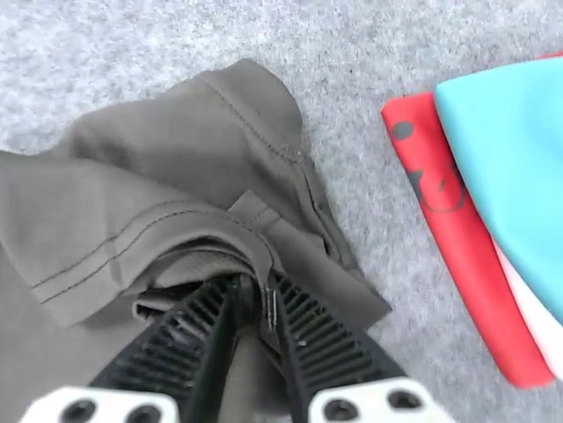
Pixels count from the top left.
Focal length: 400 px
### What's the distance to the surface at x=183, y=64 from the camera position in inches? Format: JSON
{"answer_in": 7.8}

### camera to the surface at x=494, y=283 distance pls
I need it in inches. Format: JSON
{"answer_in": 7.5}

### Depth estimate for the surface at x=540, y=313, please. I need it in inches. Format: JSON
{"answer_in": 6.7}

